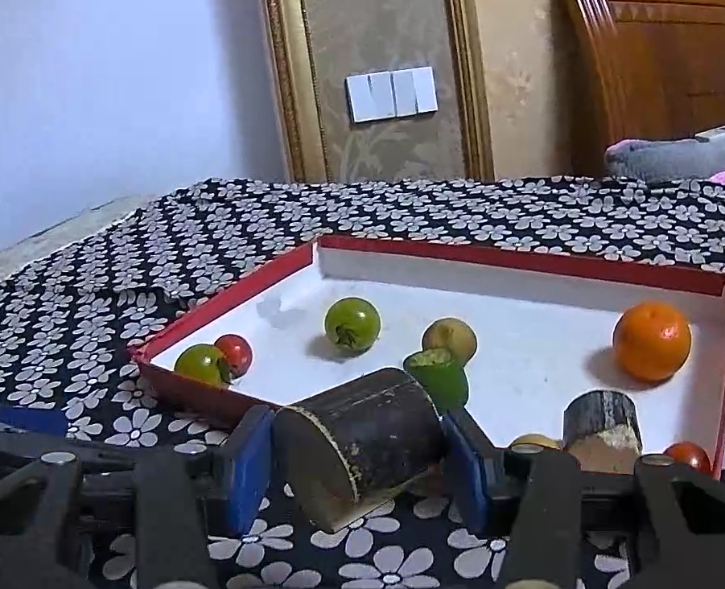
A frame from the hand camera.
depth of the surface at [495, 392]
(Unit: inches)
12 in, roughly.
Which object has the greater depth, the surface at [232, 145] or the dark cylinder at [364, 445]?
The surface at [232, 145].
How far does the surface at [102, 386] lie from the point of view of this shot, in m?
0.37 m or so.
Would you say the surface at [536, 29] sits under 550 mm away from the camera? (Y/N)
N
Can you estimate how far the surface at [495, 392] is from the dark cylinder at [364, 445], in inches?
Roughly 8 in in a straight line.
